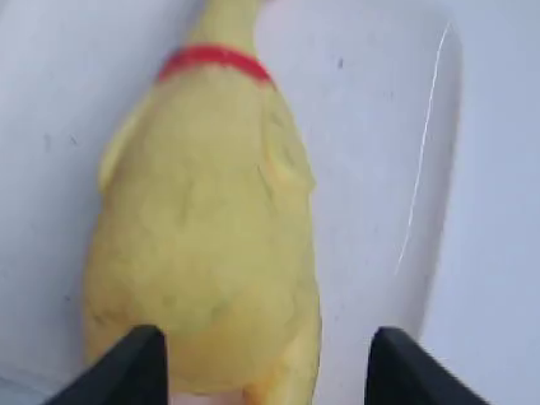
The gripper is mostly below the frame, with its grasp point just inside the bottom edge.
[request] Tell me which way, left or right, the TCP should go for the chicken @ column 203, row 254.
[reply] left
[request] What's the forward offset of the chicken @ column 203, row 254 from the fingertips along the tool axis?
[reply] 6.2 cm
